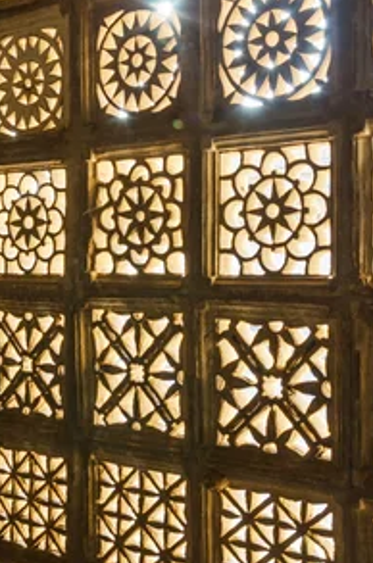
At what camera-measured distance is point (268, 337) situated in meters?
2.59

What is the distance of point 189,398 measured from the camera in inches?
107

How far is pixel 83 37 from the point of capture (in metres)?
2.93

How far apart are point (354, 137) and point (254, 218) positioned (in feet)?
1.24

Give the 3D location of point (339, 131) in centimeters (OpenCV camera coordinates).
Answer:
(42, -41, 245)

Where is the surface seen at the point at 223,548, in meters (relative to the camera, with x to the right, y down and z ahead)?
(0.11, 0.81, 2.72)

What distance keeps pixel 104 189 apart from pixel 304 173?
0.71 metres

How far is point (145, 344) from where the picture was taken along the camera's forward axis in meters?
2.84

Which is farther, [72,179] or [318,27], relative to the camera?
[72,179]

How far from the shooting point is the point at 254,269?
265 cm

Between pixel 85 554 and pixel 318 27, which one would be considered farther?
pixel 85 554

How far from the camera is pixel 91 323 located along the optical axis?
2.94 m

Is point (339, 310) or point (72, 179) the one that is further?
point (72, 179)

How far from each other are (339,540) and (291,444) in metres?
0.29

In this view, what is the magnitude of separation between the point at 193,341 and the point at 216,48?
2.92 ft

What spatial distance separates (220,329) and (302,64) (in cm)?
81

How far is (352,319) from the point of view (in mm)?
2441

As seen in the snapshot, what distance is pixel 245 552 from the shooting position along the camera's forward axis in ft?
8.79

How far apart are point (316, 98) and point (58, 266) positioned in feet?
3.53

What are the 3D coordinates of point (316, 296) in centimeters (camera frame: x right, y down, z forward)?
(36, 4, 249)

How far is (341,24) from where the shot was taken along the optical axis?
245 centimetres
